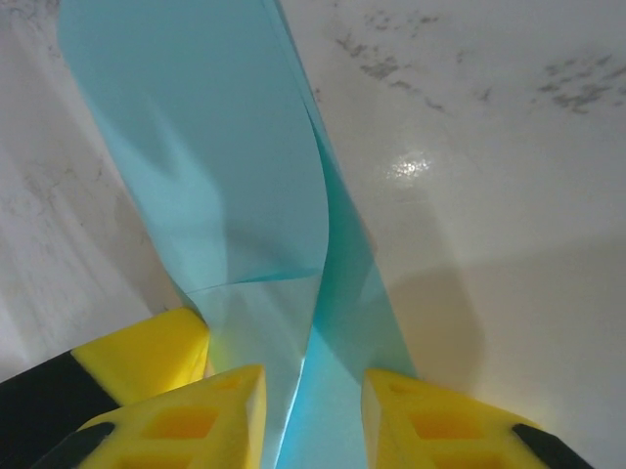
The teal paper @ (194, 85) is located eight centimetres from the end effector's fingertips.
